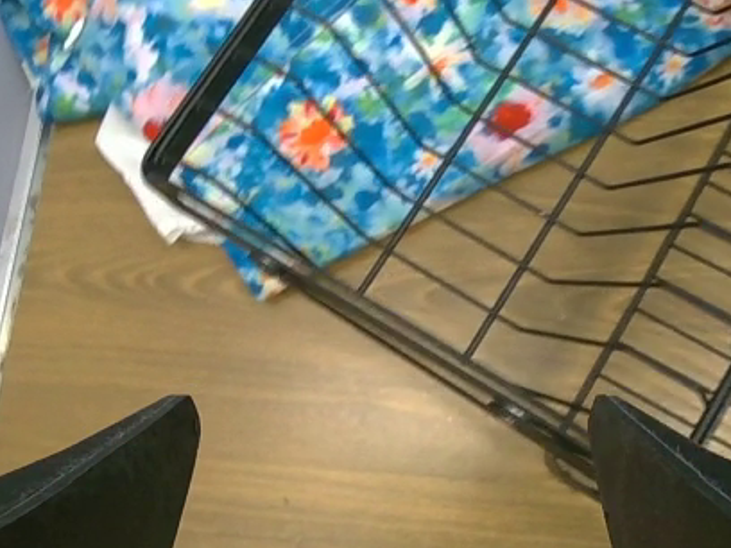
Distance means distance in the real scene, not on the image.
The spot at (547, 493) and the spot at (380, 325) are 148 mm apart.
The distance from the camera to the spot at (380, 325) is 232 mm.
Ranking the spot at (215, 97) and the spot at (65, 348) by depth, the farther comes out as the spot at (65, 348).
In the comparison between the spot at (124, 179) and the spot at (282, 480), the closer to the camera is the spot at (282, 480).
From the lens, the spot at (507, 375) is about 338 mm away.
